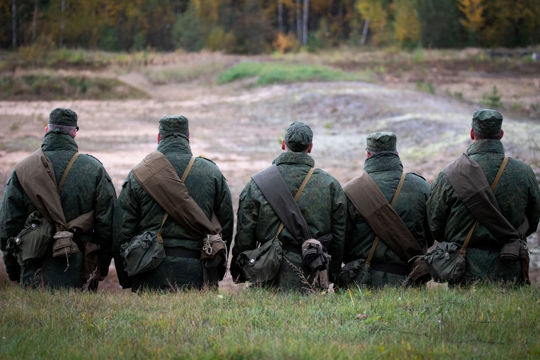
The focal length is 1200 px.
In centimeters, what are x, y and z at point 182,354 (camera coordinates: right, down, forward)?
(-53, 105, 724)

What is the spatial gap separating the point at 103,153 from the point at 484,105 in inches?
892

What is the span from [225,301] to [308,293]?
3.12ft

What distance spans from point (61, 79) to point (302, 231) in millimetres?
57544

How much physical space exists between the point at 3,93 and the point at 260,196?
177 ft

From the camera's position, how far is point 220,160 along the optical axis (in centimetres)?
3397

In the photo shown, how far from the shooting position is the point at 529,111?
4925cm

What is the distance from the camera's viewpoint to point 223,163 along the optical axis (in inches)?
1313

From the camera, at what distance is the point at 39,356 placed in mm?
7320

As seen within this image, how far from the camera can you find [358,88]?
59.3 metres

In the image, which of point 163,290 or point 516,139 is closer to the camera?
point 163,290

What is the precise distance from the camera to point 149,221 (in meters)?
10.9

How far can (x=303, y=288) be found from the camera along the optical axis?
1087 centimetres

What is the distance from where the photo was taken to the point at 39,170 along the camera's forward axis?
1083cm

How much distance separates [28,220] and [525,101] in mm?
47299

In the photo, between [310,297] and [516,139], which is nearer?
[310,297]

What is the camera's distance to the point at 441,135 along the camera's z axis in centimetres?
3697

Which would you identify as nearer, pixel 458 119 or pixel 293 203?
pixel 293 203

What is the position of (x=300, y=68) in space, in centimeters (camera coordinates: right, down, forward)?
(195, -710, 7631)

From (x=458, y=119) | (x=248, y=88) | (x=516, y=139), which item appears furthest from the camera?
(x=248, y=88)

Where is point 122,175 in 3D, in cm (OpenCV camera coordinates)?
(-359, -11, 2920)

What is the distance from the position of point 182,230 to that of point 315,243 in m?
1.34

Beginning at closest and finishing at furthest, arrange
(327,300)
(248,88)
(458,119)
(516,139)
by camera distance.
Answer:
(327,300)
(516,139)
(458,119)
(248,88)
